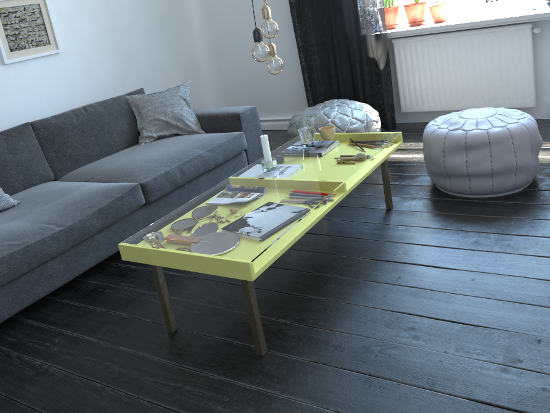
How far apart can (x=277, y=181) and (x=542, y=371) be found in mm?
9529

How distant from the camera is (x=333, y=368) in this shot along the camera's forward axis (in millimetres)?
1816

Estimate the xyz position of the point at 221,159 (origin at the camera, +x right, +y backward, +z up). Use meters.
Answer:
(-0.33, -3.39, 0.29)

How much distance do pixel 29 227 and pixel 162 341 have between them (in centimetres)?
87

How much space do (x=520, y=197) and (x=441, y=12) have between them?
1.90 m

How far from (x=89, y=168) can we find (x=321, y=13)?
2165mm

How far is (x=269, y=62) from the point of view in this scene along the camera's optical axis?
2213 mm

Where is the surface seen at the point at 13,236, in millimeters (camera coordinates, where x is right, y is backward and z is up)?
(-1141, -2402, -126)

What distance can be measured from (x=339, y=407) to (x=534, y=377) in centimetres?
57

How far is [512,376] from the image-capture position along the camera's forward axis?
1.64 meters

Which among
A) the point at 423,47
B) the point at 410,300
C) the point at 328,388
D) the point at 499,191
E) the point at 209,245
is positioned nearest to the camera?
the point at 328,388

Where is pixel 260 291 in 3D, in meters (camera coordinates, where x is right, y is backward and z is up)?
(-0.06, -2.35, -0.35)

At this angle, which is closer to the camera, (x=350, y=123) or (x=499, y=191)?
(x=499, y=191)

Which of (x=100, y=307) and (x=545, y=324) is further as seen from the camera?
(x=100, y=307)

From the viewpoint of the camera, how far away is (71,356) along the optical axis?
215 cm

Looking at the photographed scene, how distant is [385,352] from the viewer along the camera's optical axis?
72.5 inches

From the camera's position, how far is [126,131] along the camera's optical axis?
3680 mm

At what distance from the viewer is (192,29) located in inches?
189

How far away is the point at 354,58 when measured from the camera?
417cm

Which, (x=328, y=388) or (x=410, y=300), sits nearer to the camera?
(x=328, y=388)

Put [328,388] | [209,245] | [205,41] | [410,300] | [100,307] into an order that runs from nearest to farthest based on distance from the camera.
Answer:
1. [328,388]
2. [410,300]
3. [100,307]
4. [205,41]
5. [209,245]

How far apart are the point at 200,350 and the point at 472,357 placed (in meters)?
0.93

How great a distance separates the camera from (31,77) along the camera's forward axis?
11.6 ft
